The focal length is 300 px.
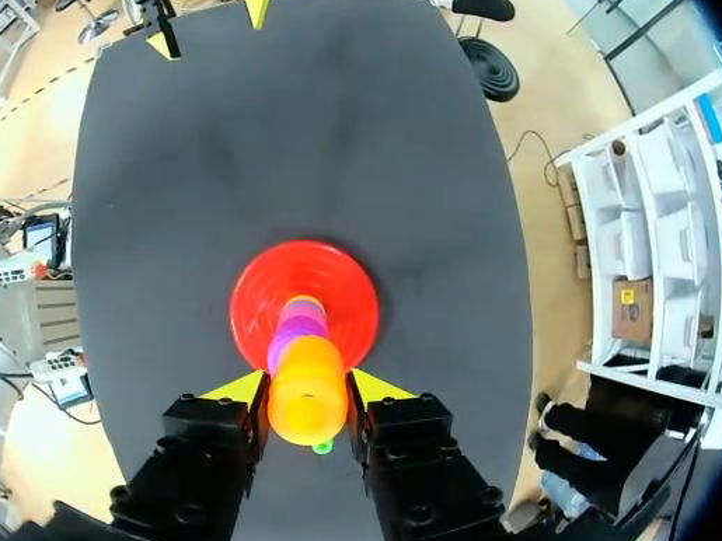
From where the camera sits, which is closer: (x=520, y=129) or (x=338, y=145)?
(x=338, y=145)

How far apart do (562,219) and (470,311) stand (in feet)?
4.296

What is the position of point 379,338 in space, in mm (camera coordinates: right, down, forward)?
(23, 82, 352)

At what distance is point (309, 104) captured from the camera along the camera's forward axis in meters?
0.349

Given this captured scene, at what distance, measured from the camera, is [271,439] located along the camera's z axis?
0.326 m

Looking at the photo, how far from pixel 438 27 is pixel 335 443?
2.243 ft

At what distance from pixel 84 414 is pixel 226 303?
4.804 feet

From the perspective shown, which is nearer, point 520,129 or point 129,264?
point 129,264

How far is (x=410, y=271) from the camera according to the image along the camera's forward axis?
1.183ft

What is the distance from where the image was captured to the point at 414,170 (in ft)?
1.199

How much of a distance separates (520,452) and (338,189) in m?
0.512

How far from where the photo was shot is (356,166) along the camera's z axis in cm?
35.5

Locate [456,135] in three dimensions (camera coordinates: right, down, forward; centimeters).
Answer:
(14.1, -18.9, 37.6)

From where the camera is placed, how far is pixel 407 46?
374mm

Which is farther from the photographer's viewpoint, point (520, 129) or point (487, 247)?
point (520, 129)

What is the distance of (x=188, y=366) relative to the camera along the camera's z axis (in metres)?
0.315

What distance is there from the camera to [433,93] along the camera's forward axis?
375 mm

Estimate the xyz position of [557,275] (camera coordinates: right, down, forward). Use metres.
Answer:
(0.985, 0.026, 1.243)

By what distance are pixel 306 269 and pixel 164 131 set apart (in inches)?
11.41

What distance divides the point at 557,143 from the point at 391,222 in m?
1.555

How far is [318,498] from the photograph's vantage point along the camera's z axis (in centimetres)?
33.1
